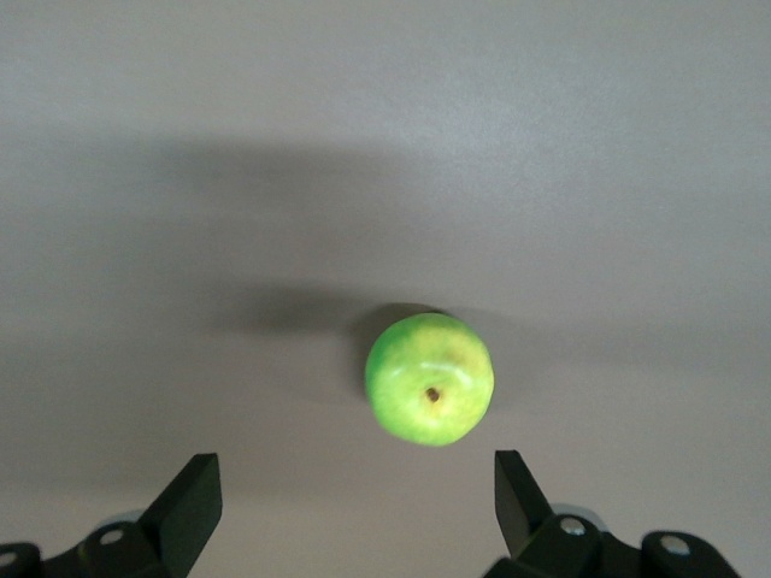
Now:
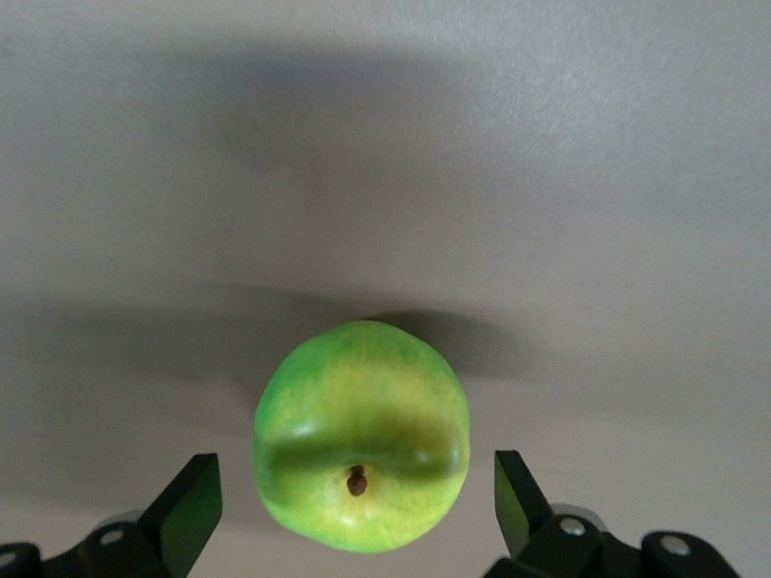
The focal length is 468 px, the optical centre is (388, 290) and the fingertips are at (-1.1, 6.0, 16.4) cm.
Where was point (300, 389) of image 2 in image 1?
[399, 344]
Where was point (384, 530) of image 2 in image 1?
[450, 422]
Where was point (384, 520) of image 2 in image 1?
[450, 416]
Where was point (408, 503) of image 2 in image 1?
[463, 404]
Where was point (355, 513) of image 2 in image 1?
[433, 414]
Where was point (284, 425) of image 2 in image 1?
[393, 363]
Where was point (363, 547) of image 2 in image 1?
[438, 437]
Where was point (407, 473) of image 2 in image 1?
[461, 386]
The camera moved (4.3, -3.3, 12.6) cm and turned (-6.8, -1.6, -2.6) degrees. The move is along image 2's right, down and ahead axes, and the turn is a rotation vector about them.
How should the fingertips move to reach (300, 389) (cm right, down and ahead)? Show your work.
Same point in image 1: (399, 344)
Lens distortion: small
Corrected for the turn = (399, 344) rotated by (6.8, 1.6, 2.6) degrees = (411, 289)
Shift in x = 411 − 300 = 111 px
Pixels from centre = 411 − 388 = 23 px
Depth = (focal length × move right − pixels from centre × move ahead) ÷ shift = (468 × 4.3 − 23 × 12.6) ÷ 111 = (2012.4 − 289.8) ÷ 111 = 1722.6 ÷ 111 = 15.5 cm
Right of the camera = (x − centre x) × depth ÷ focal length = (300 − 388) × 15.5 ÷ 468 = -2.9 cm
Down from the camera = (y − centre y) × depth ÷ focal length = (389 − 290) × 15.5 ÷ 468 = 3.3 cm
Offset = (right, down, depth) − fingertips = (-2.9, 3.3, 15.5) − (-1.1, 6.0, 16.4) = (-1.8, -2.7, -0.9) cm
Between the fingers? no
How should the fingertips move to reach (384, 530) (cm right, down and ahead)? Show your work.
Same point in image 1: (450, 422)
Lens distortion: small
Corrected for the turn = (450, 422) rotated by (6.8, 1.6, 2.6) degrees = (457, 367)
Shift in y = 367 − 530 = -163 px
Pixels from centre = 367 − 290 = 77 px
Depth = (focal length × move down − pixels from centre × move ahead) ÷ shift = (468 × (-3.3) − 77 × 12.6) ÷ (-163) = (-1544.4 − 970.2) ÷ (-163) = -2514.6 ÷ (-163) = 15.4 cm
Right of the camera = (x − centre x) × depth ÷ focal length = (384 − 388) × 15.4 ÷ 468 = -0.1 cm
Down from the camera = (y − centre y) × depth ÷ focal length = (530 − 290) × 15.4 ÷ 468 = 7.9 cm
Offset = (right, down, depth) − fingertips = (-0.1, 7.9, 15.4) − (-1.1, 6.0, 16.4) = (1.0, 1.9, -1.0) cm
Between the fingers? no
